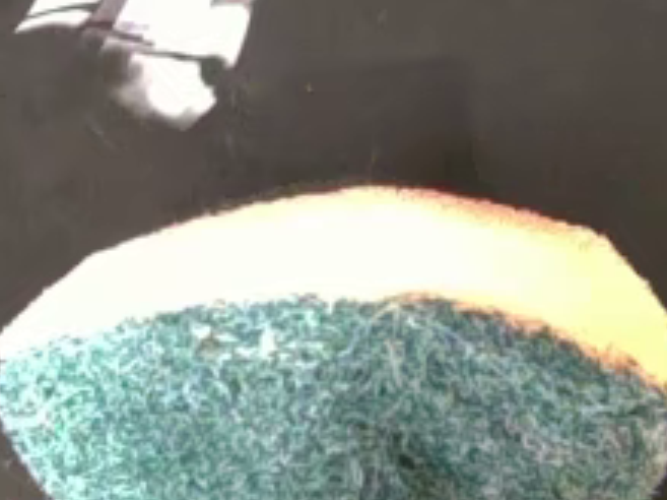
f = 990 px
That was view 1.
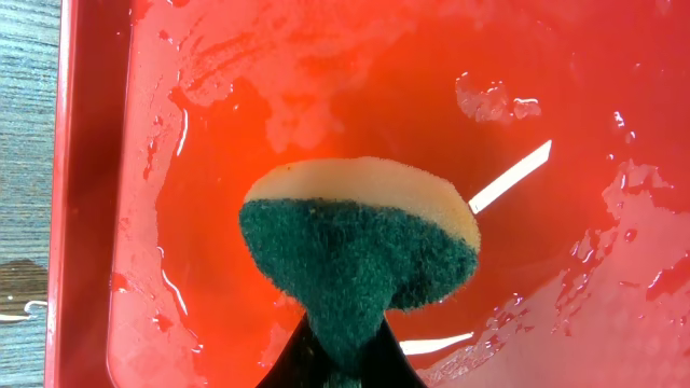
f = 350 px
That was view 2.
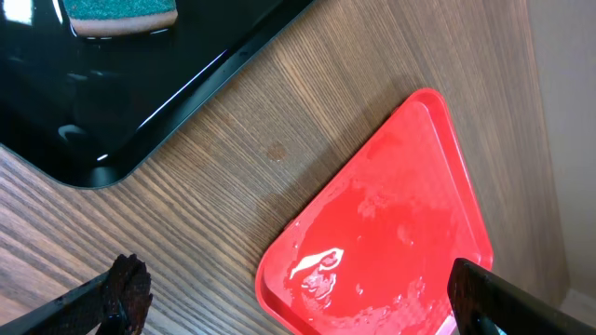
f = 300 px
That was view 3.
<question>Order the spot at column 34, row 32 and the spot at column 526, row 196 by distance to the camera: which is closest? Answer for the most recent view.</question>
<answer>the spot at column 34, row 32</answer>
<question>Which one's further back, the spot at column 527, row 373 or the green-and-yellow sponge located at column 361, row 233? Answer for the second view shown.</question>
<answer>the spot at column 527, row 373</answer>
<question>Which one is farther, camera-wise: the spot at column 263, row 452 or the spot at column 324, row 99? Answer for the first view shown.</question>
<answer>the spot at column 324, row 99</answer>
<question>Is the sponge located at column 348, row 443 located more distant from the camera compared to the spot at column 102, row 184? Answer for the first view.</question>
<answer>no</answer>
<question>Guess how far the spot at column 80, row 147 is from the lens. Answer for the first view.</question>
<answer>10.9 cm</answer>
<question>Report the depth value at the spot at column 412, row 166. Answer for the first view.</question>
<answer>10.9 cm</answer>
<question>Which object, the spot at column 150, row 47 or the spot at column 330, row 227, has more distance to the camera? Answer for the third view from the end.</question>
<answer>the spot at column 150, row 47</answer>
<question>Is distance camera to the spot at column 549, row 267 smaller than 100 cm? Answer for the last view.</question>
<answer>yes</answer>
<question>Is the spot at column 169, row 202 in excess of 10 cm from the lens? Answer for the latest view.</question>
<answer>yes</answer>
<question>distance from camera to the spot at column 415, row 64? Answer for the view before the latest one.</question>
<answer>14.7 cm</answer>
